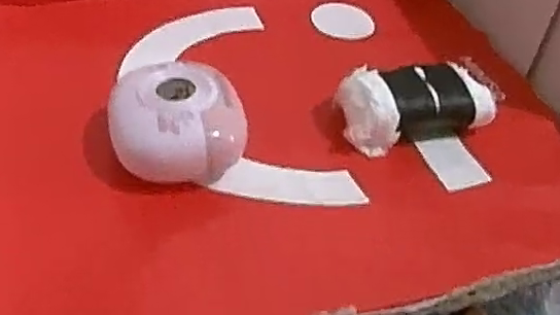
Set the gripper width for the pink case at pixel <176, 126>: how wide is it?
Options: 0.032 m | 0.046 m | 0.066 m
0.046 m
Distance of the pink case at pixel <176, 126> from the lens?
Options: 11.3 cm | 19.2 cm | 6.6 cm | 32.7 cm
19.2 cm
